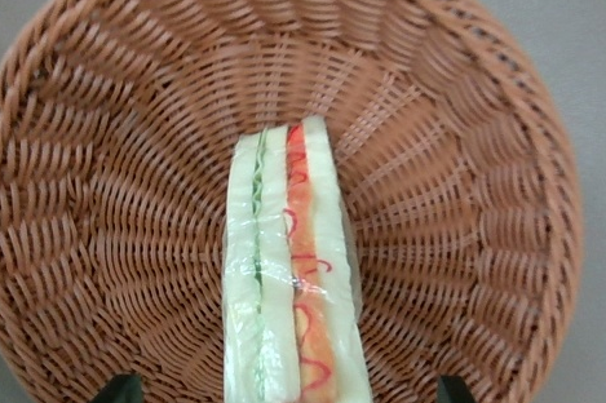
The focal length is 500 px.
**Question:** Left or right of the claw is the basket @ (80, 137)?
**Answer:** left

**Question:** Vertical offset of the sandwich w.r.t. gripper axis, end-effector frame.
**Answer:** 17 millimetres up

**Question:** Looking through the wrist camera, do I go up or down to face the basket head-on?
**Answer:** up

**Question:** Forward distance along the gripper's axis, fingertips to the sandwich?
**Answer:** 26 millimetres

